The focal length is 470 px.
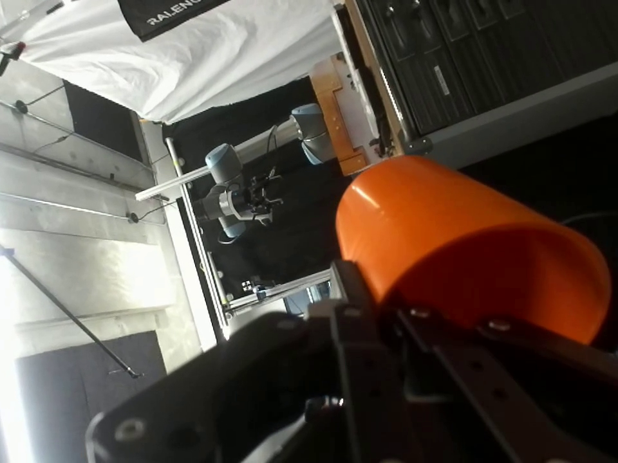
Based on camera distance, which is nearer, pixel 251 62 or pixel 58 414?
pixel 251 62

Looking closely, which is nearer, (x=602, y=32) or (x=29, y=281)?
(x=602, y=32)

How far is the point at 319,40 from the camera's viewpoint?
7.800 feet

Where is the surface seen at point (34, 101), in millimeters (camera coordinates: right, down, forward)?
(-2407, -1145, 3970)

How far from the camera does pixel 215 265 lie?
2710 millimetres

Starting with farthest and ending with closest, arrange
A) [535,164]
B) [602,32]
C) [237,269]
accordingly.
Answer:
[237,269]
[535,164]
[602,32]

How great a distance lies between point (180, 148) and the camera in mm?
2864

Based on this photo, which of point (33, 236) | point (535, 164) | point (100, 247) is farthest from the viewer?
point (100, 247)

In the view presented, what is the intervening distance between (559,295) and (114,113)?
16.616 ft

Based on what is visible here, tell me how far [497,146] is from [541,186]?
0.26 metres

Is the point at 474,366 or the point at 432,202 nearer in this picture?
the point at 474,366

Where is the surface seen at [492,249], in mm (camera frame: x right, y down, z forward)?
(69, 7, 185)

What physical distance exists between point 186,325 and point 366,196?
16.596ft

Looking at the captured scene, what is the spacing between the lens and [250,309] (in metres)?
2.66

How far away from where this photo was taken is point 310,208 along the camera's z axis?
253.6cm

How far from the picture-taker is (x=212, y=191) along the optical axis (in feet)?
5.26

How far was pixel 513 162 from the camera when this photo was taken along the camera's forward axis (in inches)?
70.25

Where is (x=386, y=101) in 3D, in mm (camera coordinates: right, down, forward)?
(222, -377, 1393)

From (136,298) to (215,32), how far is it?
292.6cm

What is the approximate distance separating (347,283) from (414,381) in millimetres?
36

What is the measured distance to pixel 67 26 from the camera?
1751 millimetres

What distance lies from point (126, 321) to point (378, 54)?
351.1cm

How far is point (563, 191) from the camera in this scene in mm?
1741
